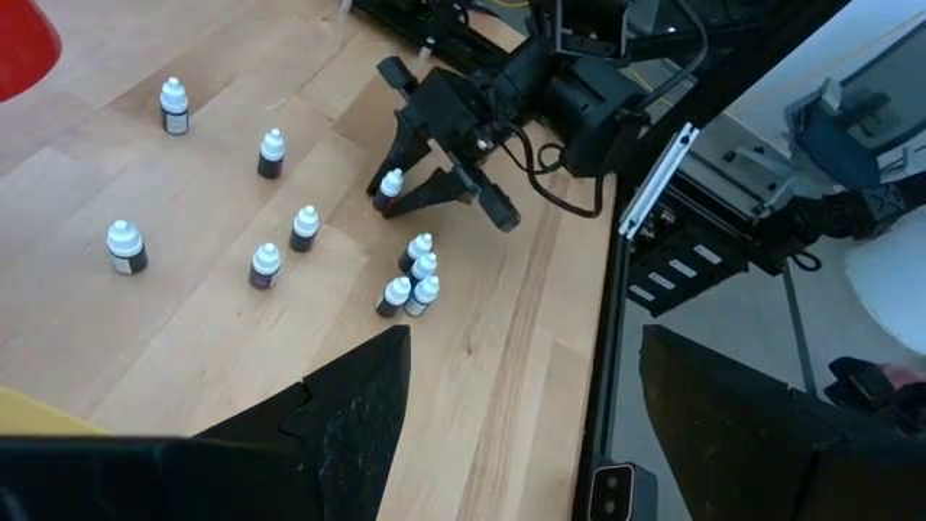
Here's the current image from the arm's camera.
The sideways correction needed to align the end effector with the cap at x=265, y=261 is 15 cm left.
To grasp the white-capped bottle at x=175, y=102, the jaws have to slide left.
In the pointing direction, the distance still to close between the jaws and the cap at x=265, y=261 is 21 cm.
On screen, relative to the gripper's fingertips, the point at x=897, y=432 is lower.
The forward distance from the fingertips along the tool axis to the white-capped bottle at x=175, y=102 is 28 cm.
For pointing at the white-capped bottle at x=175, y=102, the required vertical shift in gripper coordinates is up.
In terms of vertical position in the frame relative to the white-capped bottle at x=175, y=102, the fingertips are further down.
